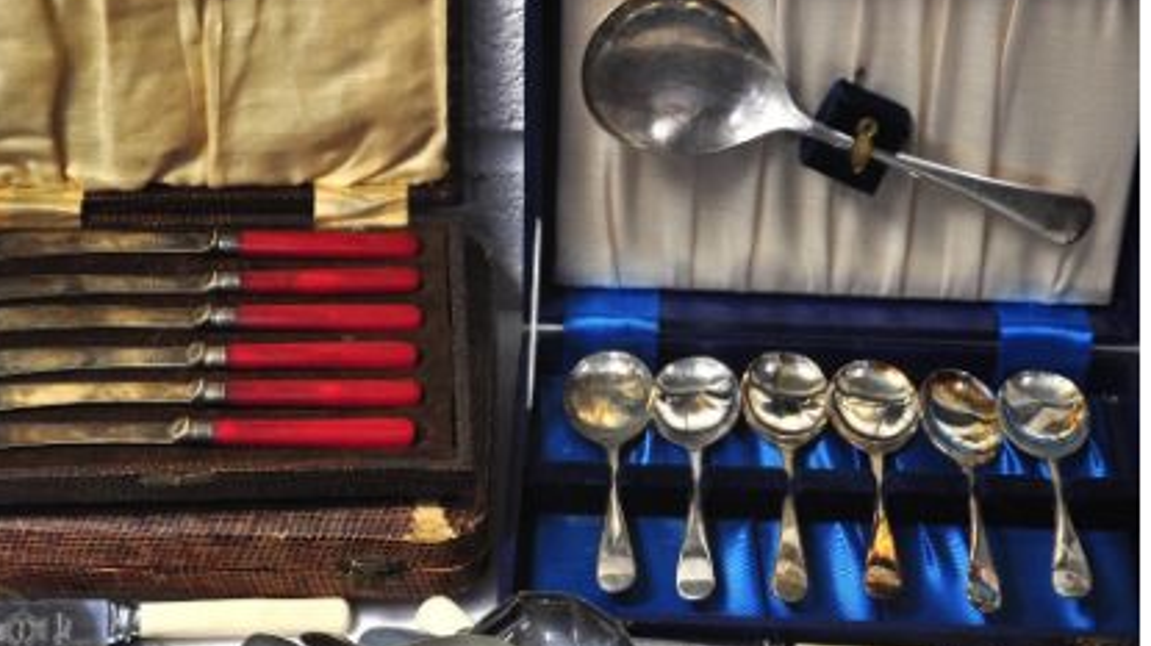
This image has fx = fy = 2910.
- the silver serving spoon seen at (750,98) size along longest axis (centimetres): 20
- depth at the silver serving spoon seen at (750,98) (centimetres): 112
